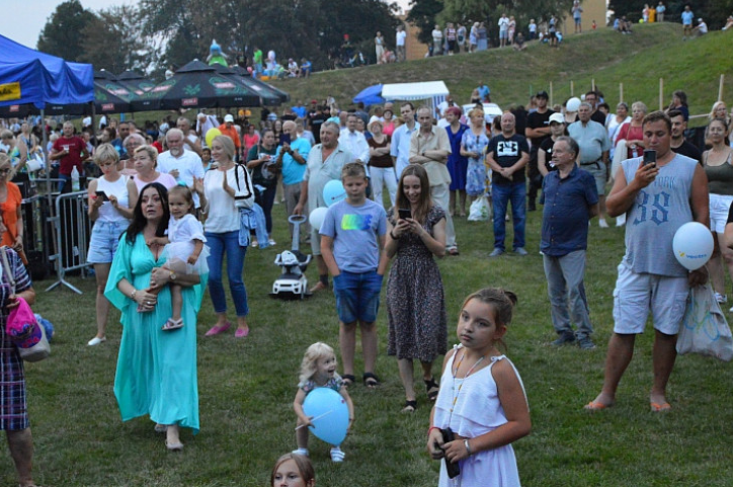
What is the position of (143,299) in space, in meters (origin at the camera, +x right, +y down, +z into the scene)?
(-1.51, 0.38, 6.22)

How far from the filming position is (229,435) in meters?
6.61

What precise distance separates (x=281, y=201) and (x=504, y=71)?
28656 millimetres

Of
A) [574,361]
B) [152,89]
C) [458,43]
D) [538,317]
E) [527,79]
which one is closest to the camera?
[574,361]

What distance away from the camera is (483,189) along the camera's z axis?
16.3m

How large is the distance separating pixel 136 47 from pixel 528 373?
73.1 m

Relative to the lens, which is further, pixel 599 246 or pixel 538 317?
pixel 599 246

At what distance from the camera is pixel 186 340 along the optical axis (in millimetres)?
6342

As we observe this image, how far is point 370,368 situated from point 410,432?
46.2 inches

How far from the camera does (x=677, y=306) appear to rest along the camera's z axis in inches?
248

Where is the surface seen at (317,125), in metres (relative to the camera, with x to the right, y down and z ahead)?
(-1.23, -2.95, 23.07)

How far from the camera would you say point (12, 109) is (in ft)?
41.6

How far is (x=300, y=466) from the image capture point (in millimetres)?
3975

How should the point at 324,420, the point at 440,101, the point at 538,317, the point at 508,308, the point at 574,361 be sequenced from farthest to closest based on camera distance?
1. the point at 440,101
2. the point at 538,317
3. the point at 574,361
4. the point at 324,420
5. the point at 508,308

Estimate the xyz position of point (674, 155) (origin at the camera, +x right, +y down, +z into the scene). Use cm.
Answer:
(209, -60, 637)

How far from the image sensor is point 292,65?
54.2 m

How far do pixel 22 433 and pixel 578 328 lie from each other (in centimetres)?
519

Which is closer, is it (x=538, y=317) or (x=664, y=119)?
(x=664, y=119)

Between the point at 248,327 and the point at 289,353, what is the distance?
3.77 feet

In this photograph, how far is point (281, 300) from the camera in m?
11.1

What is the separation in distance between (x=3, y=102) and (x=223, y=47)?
2342 inches

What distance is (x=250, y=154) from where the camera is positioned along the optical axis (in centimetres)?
1554
